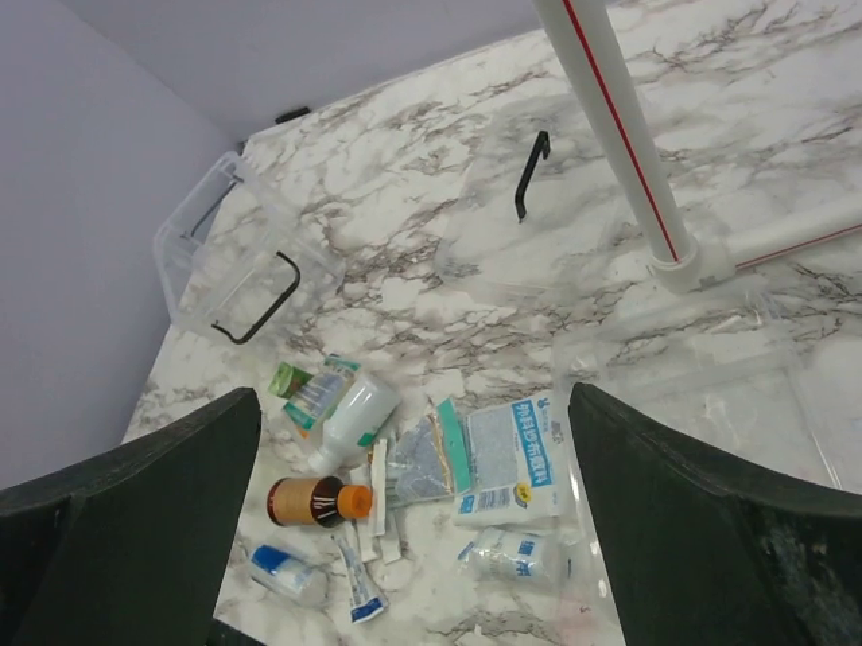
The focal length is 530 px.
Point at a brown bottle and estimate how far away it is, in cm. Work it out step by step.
Location: (307, 501)
Endpoints: (319, 478), (319, 525)
Span in pixels = 525 - 478 = 47 px
Real span ≈ 4.0 cm
Distance from the camera = focal length × real span / span in pixels = 530 × 4.0 / 47 = 45.1 cm
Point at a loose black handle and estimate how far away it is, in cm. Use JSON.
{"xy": [527, 175], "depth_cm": 46.9}
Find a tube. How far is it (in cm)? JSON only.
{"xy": [357, 592], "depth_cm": 44.1}
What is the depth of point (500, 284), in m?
0.504
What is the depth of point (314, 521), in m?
0.463
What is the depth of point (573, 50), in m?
0.225
